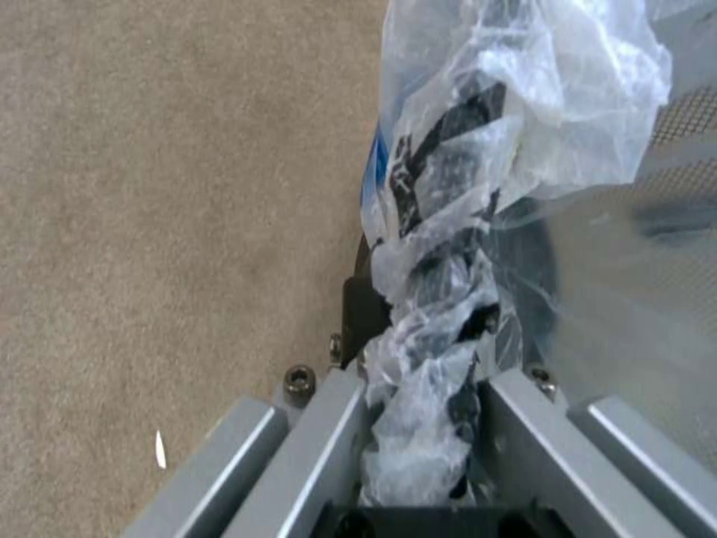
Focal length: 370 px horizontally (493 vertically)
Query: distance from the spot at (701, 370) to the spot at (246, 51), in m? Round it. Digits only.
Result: 0.47
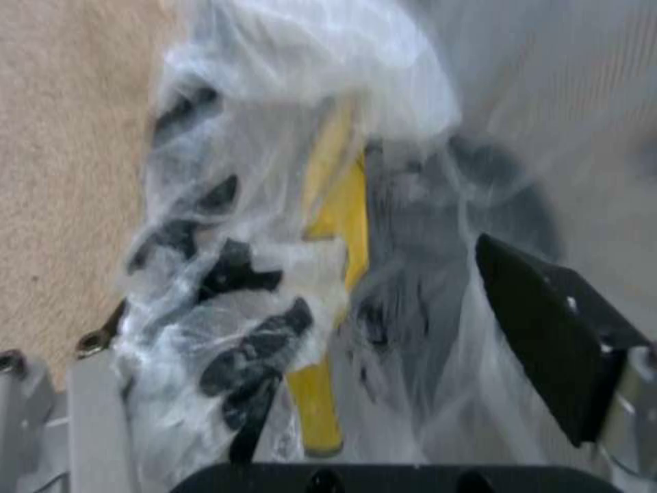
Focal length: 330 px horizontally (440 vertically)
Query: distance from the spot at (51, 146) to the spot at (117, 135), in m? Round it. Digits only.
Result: 0.07
